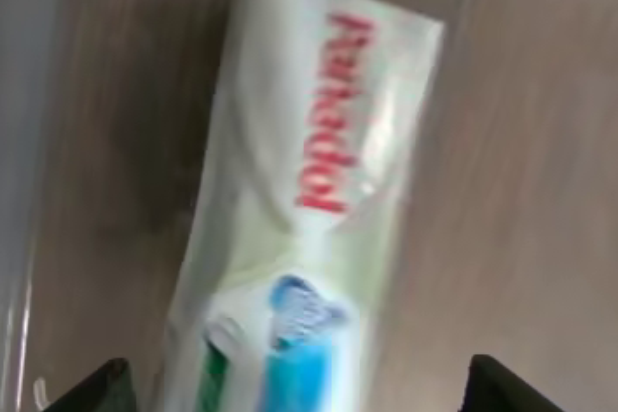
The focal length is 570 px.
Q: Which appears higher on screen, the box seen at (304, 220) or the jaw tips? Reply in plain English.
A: In the frame, the box seen at (304, 220) appears higher than the jaw tips.
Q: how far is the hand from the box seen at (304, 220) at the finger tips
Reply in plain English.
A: My estimate: 2.0 in.
